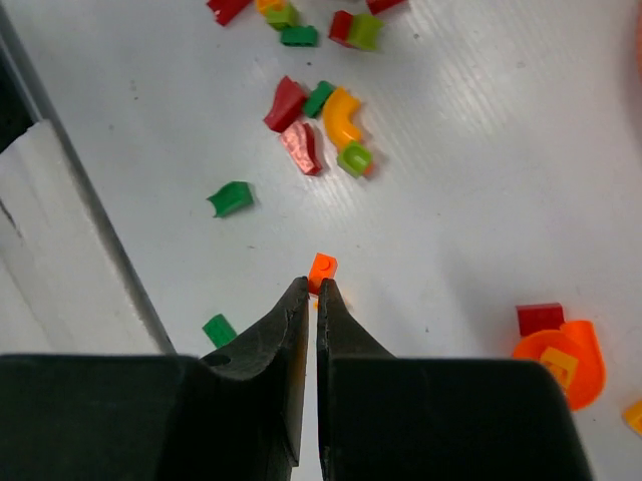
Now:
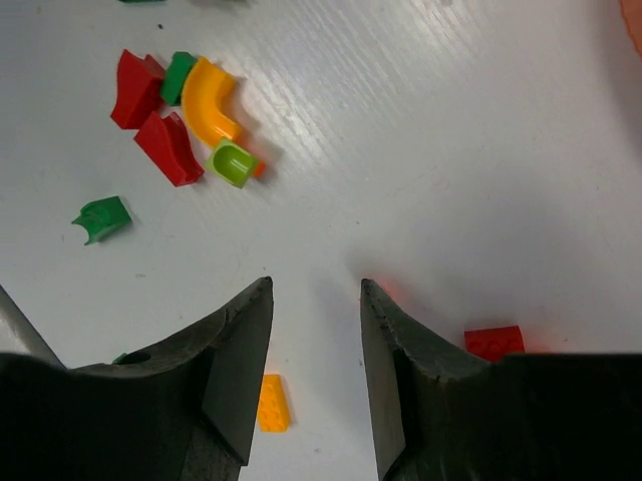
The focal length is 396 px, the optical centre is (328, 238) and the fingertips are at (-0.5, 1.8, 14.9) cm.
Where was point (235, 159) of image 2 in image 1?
[358, 155]
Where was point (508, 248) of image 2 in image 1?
[554, 240]
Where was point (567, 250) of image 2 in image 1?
[599, 244]
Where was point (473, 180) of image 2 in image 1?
[531, 188]
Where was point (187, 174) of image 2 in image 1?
[314, 166]
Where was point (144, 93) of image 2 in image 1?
[293, 107]
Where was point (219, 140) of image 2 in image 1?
[347, 142]
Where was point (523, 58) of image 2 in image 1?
[572, 106]
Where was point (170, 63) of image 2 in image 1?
[315, 88]
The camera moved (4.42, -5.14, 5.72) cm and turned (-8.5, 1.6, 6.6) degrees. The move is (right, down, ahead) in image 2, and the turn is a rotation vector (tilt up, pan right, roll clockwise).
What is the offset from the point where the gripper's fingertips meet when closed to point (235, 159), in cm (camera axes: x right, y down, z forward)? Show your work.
In image 1: (358, 155)
Lens distortion: small
With the camera's turn undone = (358, 155) rotated by (8.5, -1.6, -6.6) degrees = (334, 89)
Shift in x = 334 - 235 = 99 px
Pixels from centre = 334 - 328 = 6 px
Depth = (focal length · move right - pixels from centre · move ahead) / shift = (396 · 4.42 - 6 · 5.72) / 99 = (1750.32 - 34.32) / 99 = 1716 / 99 = 17.3 cm
Right of the camera = (x - centre x) · depth / focal length = (235 - 328) · 17.3 / 396 = -4.1 cm
Down from the camera = (y - centre y) · depth / focal length = (159 - 238) · 17.3 / 396 = -3.5 cm
Offset = (right, down, depth) - fingertips = (-4.1, -3.5, 17.3) - (-0.5, 1.8, 14.9) = (-3.6, -5.3, 2.4) cm
Is that point where the fingertips would close? no
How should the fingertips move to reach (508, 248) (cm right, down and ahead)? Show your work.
In image 1: (554, 240)
Lens distortion: small
With the camera's turn undone = (554, 240) rotated by (8.5, -1.6, -6.6) degrees = (538, 156)
Shift in y = 156 - 248 = -92 px
Pixels from centre = 156 - 238 = -82 px
Depth = (focal length · move down - pixels from centre · move ahead) / shift = (396 · (-5.14) - (-82) · 5.72) / (-92) = (-2035.44 - (-469.04)) / (-92) = -1566.4 / (-92) = 17.0 cm
Right of the camera = (x - centre x) · depth / focal length = (508 - 328) · 17.0 / 396 = 7.7 cm
Down from the camera = (y - centre y) · depth / focal length = (248 - 238) · 17.0 / 396 = 0.4 cm
Offset = (right, down, depth) - fingertips = (7.7, 0.4, 17.0) - (-0.5, 1.8, 14.9) = (8.2, -1.4, 2.1) cm
Is that point where the fingertips would close? no
